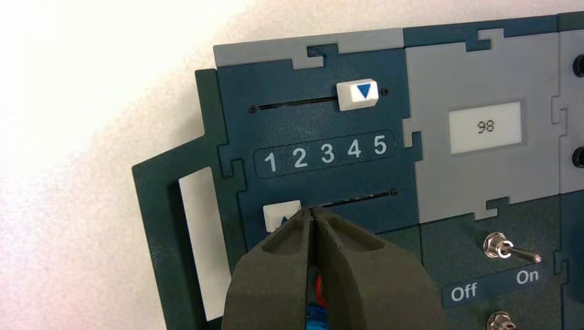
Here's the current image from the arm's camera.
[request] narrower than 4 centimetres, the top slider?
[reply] Yes.
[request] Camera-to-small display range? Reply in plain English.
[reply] The estimated depth of the small display from the camera is 17.1 centimetres.
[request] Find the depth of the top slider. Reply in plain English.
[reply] The top slider has a depth from the camera of 13.9 centimetres.
